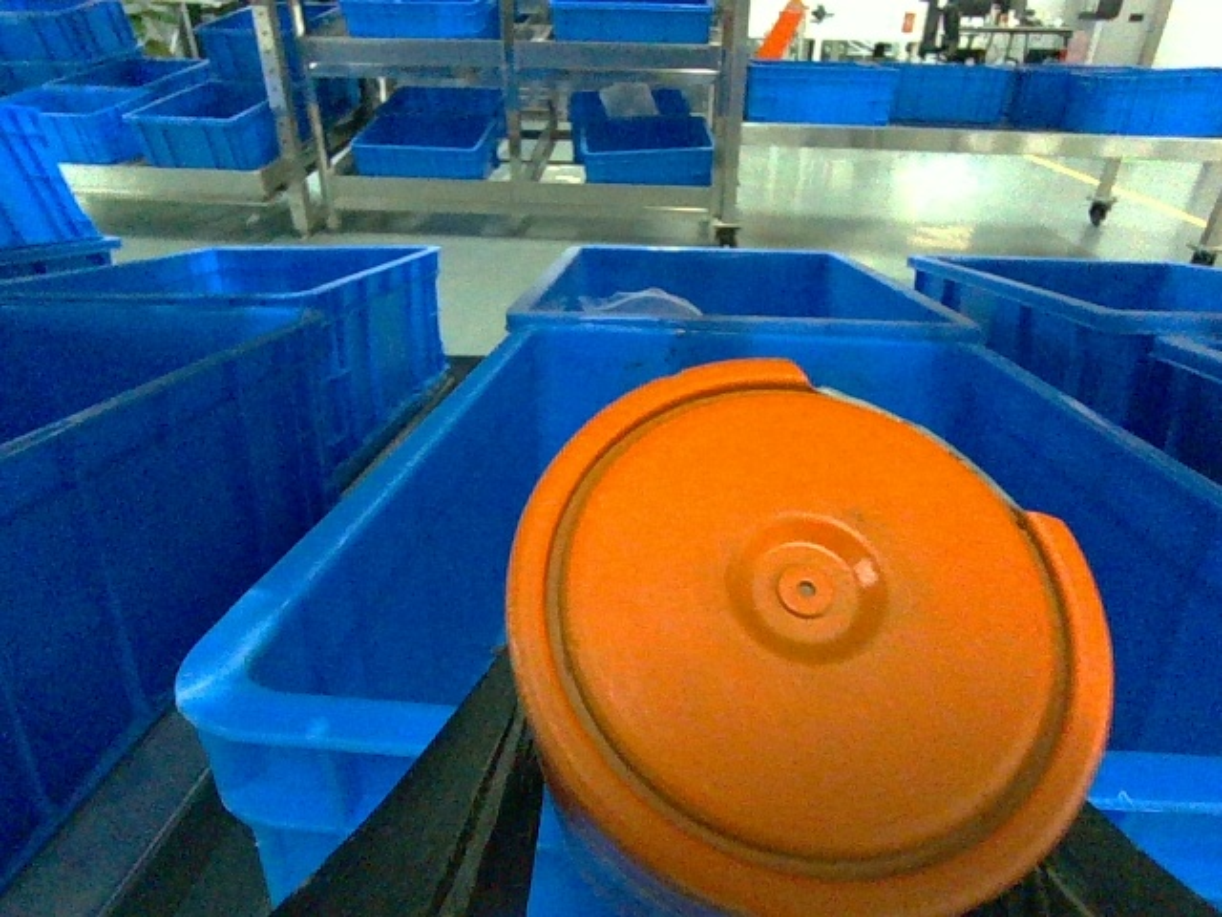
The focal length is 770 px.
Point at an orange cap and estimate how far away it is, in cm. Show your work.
Position in the image: (812, 669)
Opposite edges: (523, 519), (1081, 803)
Apparent size = √((1081 - 523)² + (803 - 519)²) = 626 px
Actual size ≈ 5.0 cm
Depth = focal length × actual size / apparent size = 770 × 5.0 / 626 = 6.2 cm
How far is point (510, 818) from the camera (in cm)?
6.7
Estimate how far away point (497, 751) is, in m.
0.07
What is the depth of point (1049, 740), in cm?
6.0
